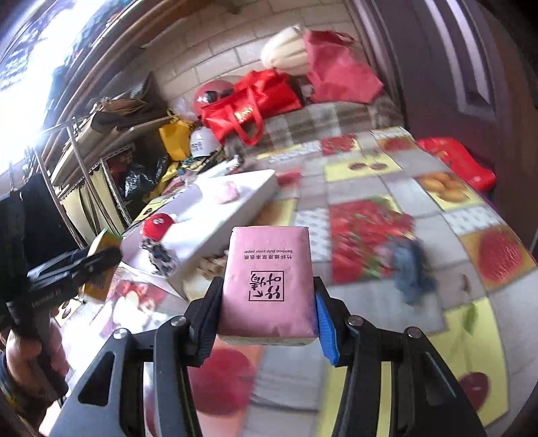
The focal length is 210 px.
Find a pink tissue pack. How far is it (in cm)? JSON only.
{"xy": [268, 293], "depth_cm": 9.8}
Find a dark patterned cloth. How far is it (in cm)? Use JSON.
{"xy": [333, 119], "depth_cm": 65.7}
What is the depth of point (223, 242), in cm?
28.7
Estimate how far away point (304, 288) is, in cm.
9.9
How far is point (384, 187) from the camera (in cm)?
29.8
